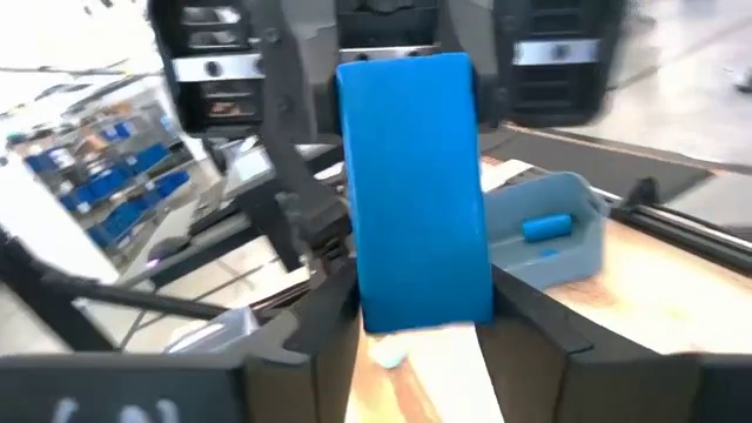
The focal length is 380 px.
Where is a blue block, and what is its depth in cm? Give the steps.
Location: (405, 95)
Endpoints: (403, 59), (429, 325)
Apparent size = sqrt((429 - 403)**2 + (325 - 59)**2) = 267 px
Actual size ~ 6.1 cm
Distance = focal length * actual size / apparent size = 380 * 6.1 / 267 = 8.7 cm
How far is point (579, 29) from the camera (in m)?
0.148
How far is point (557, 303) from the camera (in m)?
0.077
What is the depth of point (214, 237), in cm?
95.2
